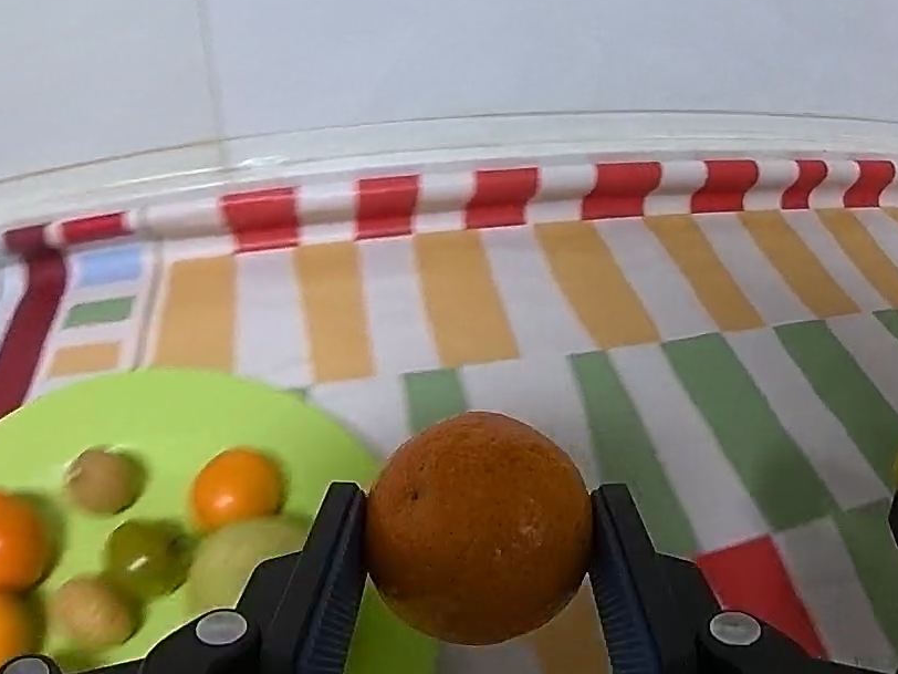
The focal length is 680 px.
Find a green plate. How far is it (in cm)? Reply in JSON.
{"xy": [167, 417], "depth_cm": 25.9}
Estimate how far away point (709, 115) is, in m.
0.401
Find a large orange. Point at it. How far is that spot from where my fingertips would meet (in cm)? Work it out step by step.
Where the fingertips would meet: at (475, 505), depth ≈ 13.1 cm
Large orange: at (474, 507), depth ≈ 10.0 cm
Forward = object depth - fingertip depth = 10.0 - 13.1 = -3.1 cm
Right of the fingertips ≈ 0.0 cm
Down from the fingertips ≈ -0.8 cm
Straight-line distance = sqrt(forward^2 + right^2 + down^2) = sqrt((-3.1)^2 + 0.0^2 + (-0.8)^2) = 3.2 cm
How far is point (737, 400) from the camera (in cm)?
29.8
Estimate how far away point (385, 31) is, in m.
0.328
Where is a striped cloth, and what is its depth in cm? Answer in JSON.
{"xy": [745, 362], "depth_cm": 31.7}
